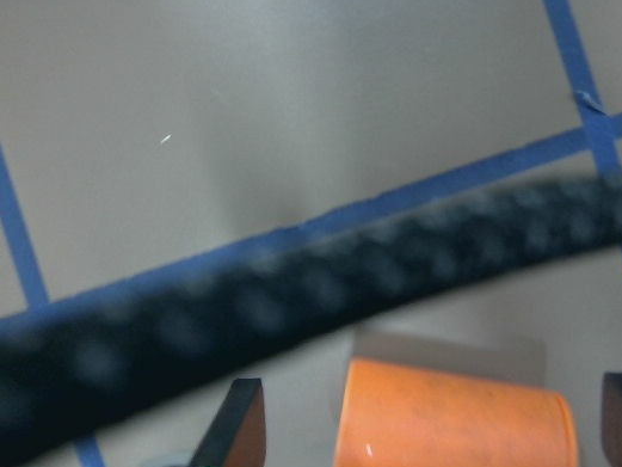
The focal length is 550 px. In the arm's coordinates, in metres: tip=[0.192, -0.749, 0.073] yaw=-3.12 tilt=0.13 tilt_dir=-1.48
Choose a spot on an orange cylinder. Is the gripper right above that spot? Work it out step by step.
Orange cylinder: pixel (454, 422)
Going straight down, the gripper lands at: (418, 332)
Offset right in the picture: about 0.011 m
Offset up in the picture: about -0.021 m
Picture right, in the arm's axes = (cos(yaw), sin(yaw)) = (cos(-3.12), sin(-3.12)) = (-1.000, -0.022)
Picture up, in the arm's axes = (-sin(yaw), cos(yaw)) = (0.022, -1.000)
Move = offset right * picture right + offset up * picture up = 0.011 * (-1.000, -0.022) + (-0.021) * (0.022, -1.000) = (-0.011, 0.021) m
Goal = tip + move = (0.192, -0.749) + (-0.011, 0.021) = (0.181, -0.728) m
Length of the move = sqrt((-0.011)^2 + 0.021^2) = 0.024 m
Lined up (within 0.02 m)? 0.024 >= 0.02, so no
